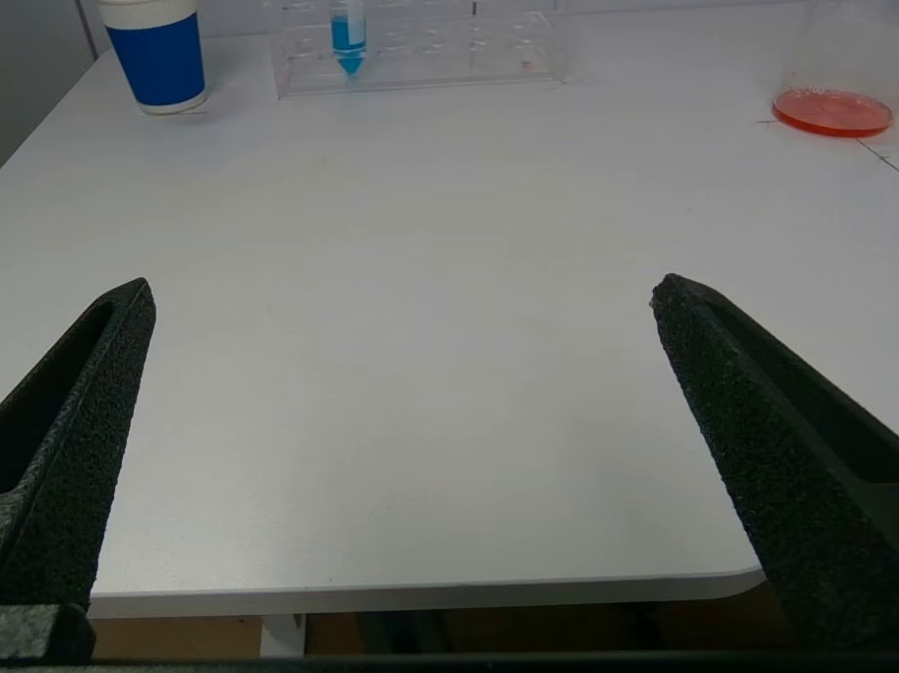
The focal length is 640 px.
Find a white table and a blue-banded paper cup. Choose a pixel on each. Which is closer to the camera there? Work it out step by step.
White table: pixel (378, 339), depth ≈ 30.1 cm
Blue-banded paper cup: pixel (156, 38), depth ≈ 47.5 cm
Depths: 30.1 < 47.5
Answer: white table
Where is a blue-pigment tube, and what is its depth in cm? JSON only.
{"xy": [348, 25], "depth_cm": 51.0}
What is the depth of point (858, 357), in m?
0.271
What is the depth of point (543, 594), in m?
0.212
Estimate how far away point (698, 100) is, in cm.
46.7
